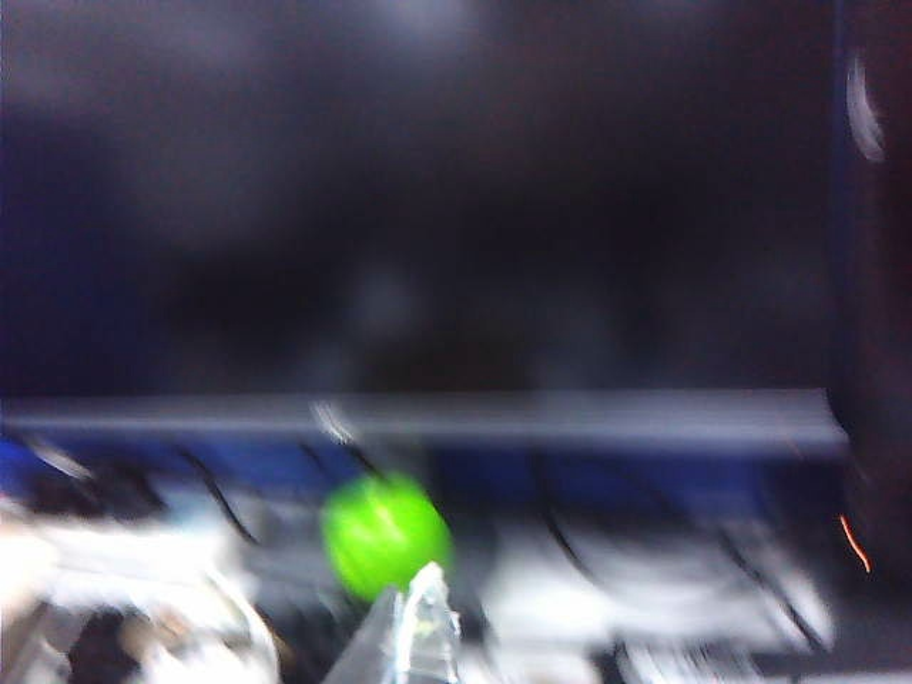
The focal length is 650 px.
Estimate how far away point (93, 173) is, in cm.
44.5
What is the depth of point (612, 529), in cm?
54.1
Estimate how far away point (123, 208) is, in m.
0.447
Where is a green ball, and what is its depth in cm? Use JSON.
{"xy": [385, 530], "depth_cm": 42.6}
